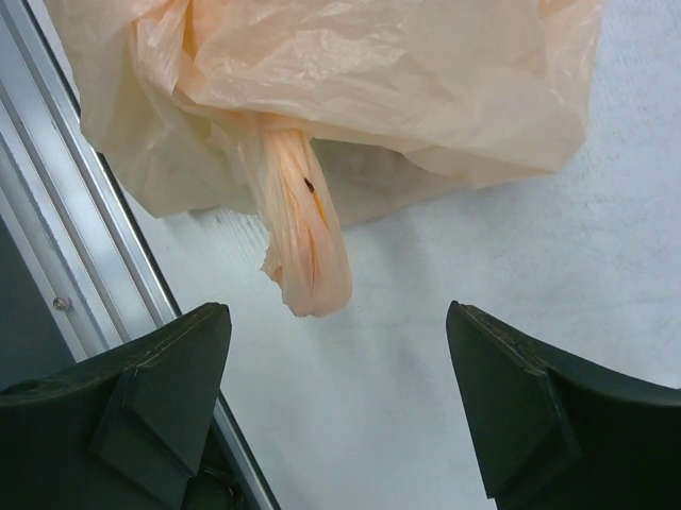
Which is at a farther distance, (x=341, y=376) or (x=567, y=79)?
(x=341, y=376)

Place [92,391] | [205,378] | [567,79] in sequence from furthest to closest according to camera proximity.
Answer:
[567,79] > [205,378] > [92,391]

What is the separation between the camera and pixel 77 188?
30.9cm

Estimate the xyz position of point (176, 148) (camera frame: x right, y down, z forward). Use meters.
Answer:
(-0.071, -0.046, 0.182)

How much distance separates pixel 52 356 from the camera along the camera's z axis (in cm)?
32.2

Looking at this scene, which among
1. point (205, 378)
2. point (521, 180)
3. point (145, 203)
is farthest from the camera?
point (521, 180)

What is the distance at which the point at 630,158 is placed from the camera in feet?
0.953

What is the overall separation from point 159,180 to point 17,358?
0.718ft

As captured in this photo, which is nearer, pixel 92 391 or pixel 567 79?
pixel 92 391

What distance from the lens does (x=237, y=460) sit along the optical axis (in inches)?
12.61

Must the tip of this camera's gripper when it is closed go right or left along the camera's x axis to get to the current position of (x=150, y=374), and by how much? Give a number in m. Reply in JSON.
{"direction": "left", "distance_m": 0.038}

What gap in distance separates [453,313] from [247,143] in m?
0.098

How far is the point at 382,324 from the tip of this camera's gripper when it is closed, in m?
0.166

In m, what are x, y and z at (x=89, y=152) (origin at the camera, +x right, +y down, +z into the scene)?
(-0.183, -0.075, 0.306)

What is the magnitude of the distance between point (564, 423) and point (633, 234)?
0.928 ft

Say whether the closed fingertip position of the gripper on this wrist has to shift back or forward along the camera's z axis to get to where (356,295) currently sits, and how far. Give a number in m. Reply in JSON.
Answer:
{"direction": "forward", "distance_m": 0.157}

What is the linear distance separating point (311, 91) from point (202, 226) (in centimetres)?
20.0

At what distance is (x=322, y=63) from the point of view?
0.129 meters

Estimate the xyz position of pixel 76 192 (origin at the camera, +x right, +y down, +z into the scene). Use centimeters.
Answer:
(-19.5, -4.5, 30.9)

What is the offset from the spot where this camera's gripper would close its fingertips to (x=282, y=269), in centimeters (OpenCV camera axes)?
(-1.8, -1.3, 0.7)

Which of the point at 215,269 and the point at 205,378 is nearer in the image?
the point at 205,378

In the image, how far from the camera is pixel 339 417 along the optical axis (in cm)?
31.6

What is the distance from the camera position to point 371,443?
317 mm

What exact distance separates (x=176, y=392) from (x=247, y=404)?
0.755 ft

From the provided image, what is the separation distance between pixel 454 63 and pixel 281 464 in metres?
0.301

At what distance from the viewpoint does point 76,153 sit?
1.004 feet

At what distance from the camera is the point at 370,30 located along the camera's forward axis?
0.128 meters
